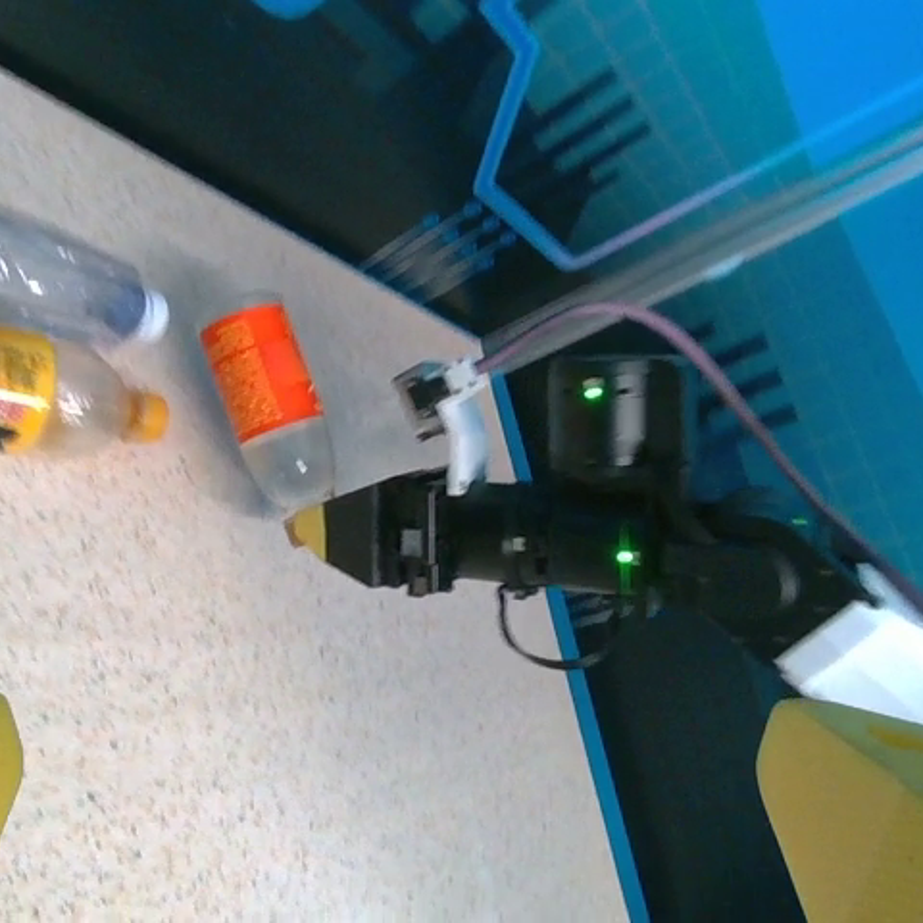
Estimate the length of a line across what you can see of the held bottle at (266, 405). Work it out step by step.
Actual size ≈ 5.6 cm
Endpoints: (229, 420), (314, 388)
Apparent size = sqrt((314 - 229)^2 + (420 - 388)^2) = 91 px
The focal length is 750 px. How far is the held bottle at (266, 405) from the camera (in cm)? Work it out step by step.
Distance = focal length * actual size / apparent size = 750 * 5.6 / 91 = 46.2 cm
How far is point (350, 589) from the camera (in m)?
0.58
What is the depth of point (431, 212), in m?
0.73
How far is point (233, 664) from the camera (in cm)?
46.0
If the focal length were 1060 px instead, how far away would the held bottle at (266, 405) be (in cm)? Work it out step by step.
Distance = focal length * actual size / apparent size = 1060 * 5.6 / 91 = 65.2 cm
